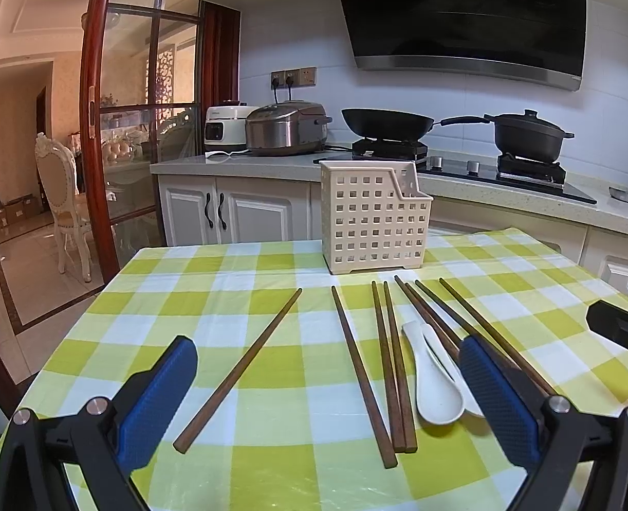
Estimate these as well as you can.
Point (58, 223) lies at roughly 183.4 centimeters from the camera.
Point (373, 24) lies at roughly 95.6 centimeters from the camera.
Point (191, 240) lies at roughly 124.9 centimeters from the camera.
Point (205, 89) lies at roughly 148.5 centimeters from the camera.
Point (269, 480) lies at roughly 16.7 centimeters from the camera.
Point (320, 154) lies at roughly 115.9 centimeters from the camera.
